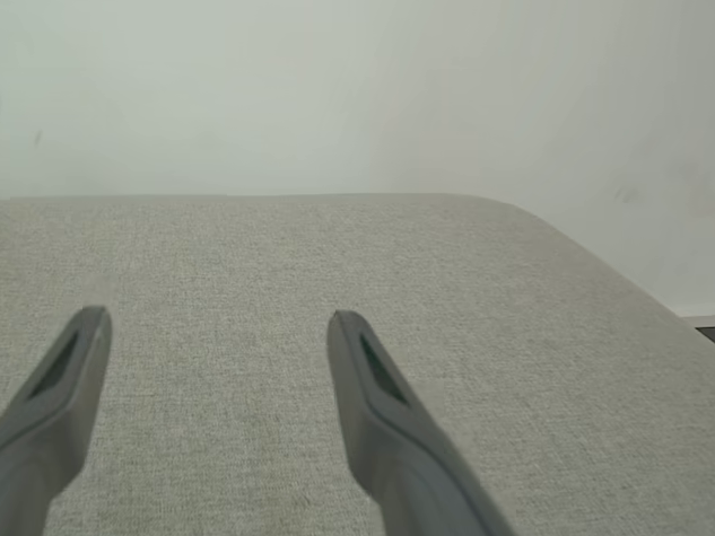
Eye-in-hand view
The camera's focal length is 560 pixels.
From the viewpoint of this photo, point (x=558, y=56) is 26.4 inches away.
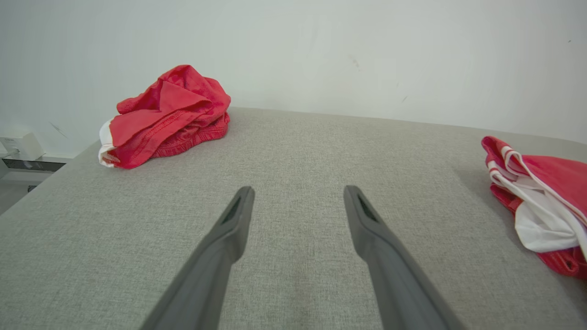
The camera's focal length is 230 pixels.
From the viewpoint of this photo, point (x=313, y=174) is 10.3 inches away.
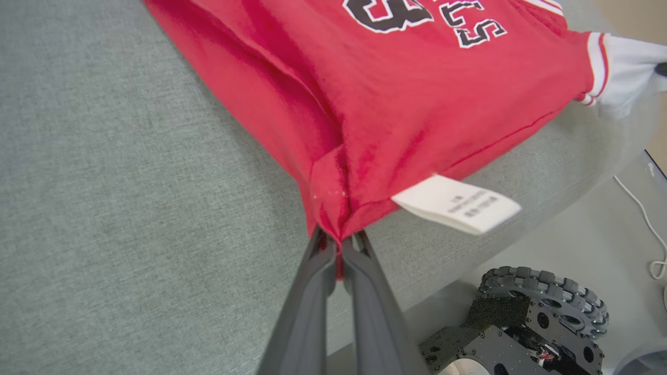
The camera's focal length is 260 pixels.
From the viewpoint of this photo, point (x=478, y=160) is 5.9 inches away.
